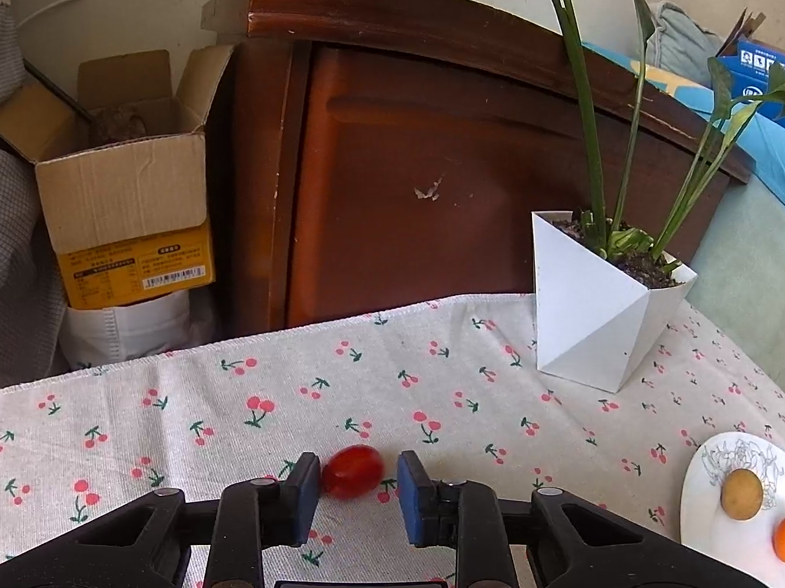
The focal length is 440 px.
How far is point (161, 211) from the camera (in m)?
0.274
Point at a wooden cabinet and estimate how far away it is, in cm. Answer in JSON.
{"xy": [448, 174], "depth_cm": 20.6}
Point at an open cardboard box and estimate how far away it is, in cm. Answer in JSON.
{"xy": [125, 186], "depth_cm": 25.2}
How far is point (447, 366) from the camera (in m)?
0.239
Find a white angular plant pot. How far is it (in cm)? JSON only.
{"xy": [600, 315], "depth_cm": 20.4}
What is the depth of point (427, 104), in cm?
17.3
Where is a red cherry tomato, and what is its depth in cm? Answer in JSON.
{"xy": [353, 473], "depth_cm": 15.9}
